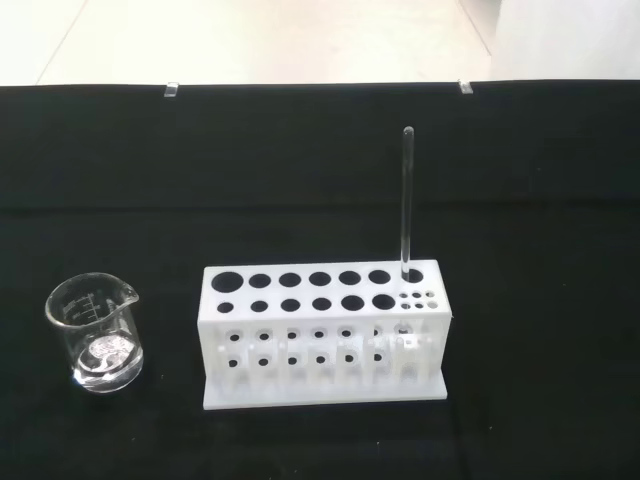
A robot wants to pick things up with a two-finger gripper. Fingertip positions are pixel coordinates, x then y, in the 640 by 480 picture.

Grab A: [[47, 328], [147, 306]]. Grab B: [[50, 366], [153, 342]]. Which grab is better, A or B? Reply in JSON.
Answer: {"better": "A", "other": "slips"}

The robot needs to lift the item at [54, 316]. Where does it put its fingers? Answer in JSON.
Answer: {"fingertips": [[47, 339], [145, 304]]}

